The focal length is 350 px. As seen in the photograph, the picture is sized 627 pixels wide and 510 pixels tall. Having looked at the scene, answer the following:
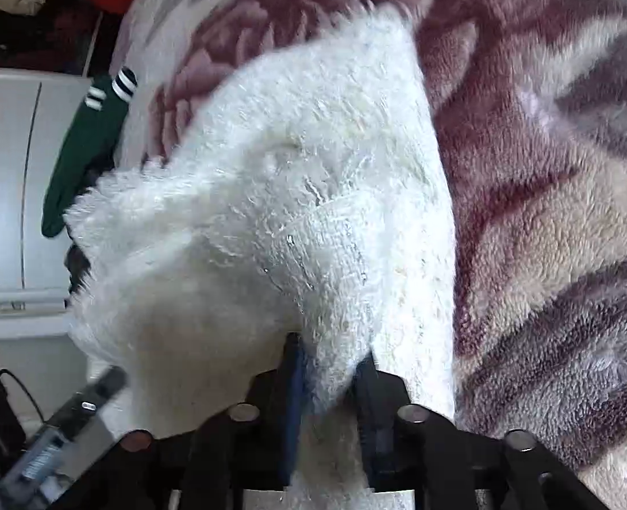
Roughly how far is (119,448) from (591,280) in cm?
16.5

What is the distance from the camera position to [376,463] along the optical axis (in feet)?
0.208

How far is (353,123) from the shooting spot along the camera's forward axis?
136 mm

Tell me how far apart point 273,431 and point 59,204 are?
635 millimetres

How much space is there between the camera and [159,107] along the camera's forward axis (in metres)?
0.407

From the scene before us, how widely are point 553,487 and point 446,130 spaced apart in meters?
0.153

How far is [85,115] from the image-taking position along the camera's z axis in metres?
0.498

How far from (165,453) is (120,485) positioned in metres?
0.015

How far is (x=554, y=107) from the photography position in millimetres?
119

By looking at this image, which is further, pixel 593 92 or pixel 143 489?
pixel 593 92

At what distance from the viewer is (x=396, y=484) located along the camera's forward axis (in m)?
0.061

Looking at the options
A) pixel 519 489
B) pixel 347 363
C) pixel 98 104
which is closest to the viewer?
pixel 519 489

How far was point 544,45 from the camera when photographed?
11.7 cm

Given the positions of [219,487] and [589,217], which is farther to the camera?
[589,217]

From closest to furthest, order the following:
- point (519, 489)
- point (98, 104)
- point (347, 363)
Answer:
point (519, 489), point (347, 363), point (98, 104)

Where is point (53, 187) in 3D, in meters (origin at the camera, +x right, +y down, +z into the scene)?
(-0.476, -0.120, 0.510)

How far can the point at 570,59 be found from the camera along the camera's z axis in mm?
110

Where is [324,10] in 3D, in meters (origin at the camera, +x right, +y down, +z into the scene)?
(0.006, -0.178, 0.213)

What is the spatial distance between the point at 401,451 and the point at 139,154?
50.8 centimetres

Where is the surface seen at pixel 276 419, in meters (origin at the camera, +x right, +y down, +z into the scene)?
(-0.009, 0.039, 0.078)

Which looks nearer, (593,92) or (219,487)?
(219,487)

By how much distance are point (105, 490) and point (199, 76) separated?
378 millimetres

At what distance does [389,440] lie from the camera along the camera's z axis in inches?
2.75
